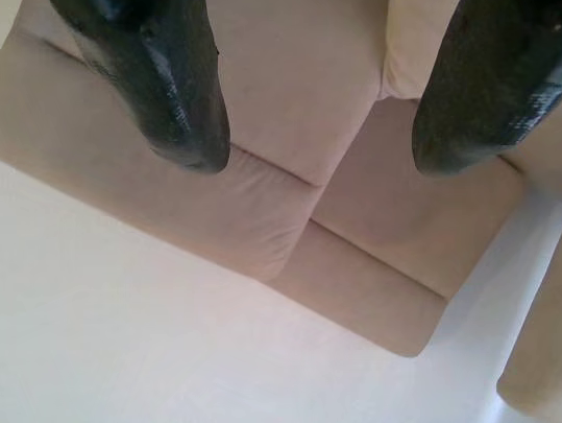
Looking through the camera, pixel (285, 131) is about 67.9 centimetres away.
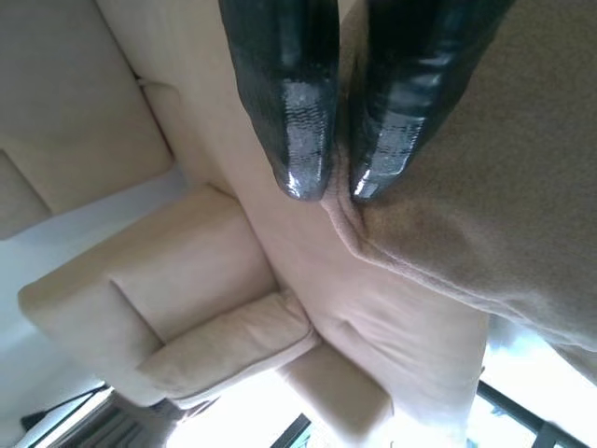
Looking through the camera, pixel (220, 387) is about 104.1 centimetres away.
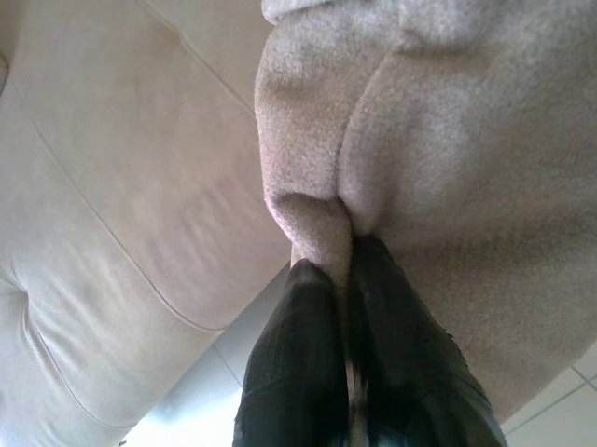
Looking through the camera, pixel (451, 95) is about 6.2 centimetres away.
